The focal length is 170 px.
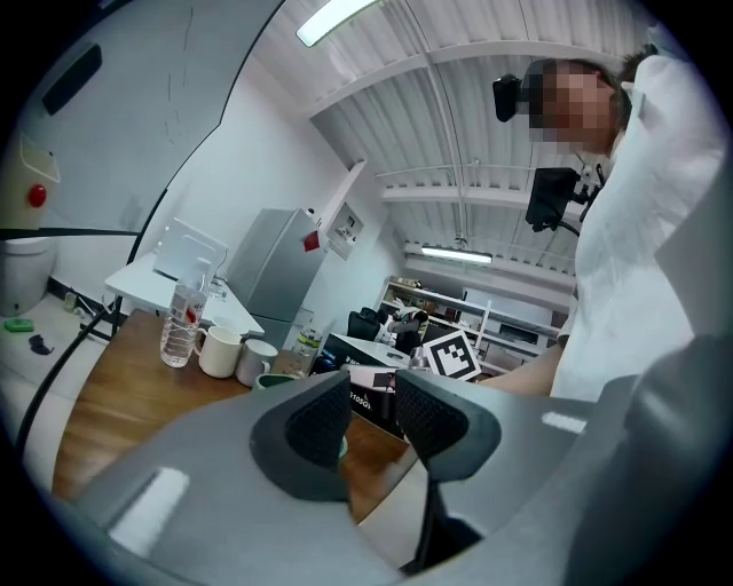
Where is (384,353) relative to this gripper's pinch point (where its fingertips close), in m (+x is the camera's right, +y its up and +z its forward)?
(0.056, -0.181, 0.518)

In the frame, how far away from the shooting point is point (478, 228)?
2.605 meters

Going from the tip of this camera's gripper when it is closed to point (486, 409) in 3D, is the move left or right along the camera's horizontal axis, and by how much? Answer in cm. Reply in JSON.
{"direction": "right", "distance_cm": 3.6}

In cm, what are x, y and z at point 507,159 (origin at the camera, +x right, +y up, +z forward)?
(159.4, 149.7, 134.6)

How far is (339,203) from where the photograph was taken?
211.9cm

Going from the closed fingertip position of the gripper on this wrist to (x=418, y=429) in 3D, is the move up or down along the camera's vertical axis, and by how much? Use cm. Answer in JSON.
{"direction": "down", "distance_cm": 2.0}

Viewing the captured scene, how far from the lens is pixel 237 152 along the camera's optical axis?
114.3 centimetres

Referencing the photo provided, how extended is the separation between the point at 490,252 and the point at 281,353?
12.498ft

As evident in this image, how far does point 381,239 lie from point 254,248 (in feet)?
7.745

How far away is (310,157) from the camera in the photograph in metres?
1.773

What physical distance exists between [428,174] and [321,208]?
5.363ft

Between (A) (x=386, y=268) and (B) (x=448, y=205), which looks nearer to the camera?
(B) (x=448, y=205)

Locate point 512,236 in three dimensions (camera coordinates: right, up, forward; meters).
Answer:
(2.431, 0.921, 2.327)

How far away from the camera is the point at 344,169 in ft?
7.369

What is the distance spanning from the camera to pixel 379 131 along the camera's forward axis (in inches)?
69.69

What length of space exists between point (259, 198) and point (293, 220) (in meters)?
0.713

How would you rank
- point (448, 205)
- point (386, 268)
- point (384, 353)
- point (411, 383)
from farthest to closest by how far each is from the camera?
point (386, 268) > point (448, 205) > point (384, 353) > point (411, 383)

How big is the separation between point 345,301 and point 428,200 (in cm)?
204.8

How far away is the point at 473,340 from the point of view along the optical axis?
2613 mm

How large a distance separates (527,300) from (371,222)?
3515mm

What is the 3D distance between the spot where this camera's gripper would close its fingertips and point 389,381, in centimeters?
12.8

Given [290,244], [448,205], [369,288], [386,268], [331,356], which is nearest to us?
[331,356]

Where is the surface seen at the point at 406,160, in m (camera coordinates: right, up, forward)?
(0.553, 1.874, 2.104)

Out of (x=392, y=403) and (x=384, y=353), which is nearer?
(x=392, y=403)

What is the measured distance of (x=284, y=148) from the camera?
148.4 centimetres

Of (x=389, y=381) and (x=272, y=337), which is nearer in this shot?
(x=389, y=381)

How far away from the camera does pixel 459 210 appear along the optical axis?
2218 millimetres
